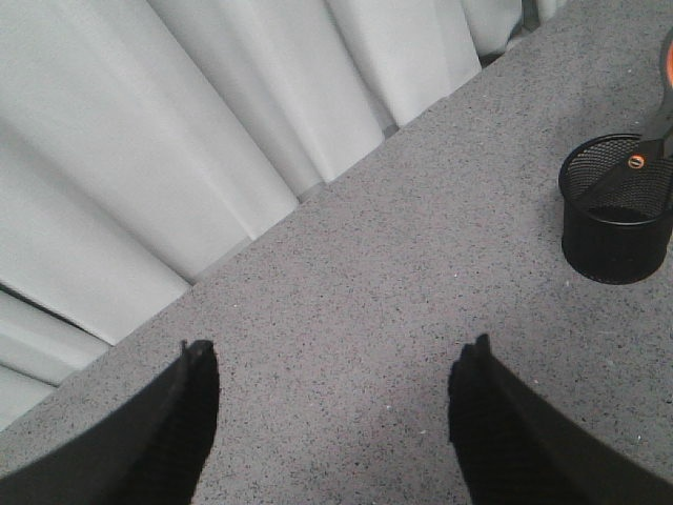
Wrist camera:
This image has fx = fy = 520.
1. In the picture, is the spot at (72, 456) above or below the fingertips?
Below
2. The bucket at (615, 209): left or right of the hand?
Right
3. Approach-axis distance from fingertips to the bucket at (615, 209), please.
Roughly 33.6 centimeters
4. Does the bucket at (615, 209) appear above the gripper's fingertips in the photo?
Yes
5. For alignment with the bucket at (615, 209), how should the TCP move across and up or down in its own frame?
Right: 24.9 centimeters; down: 7.1 centimeters
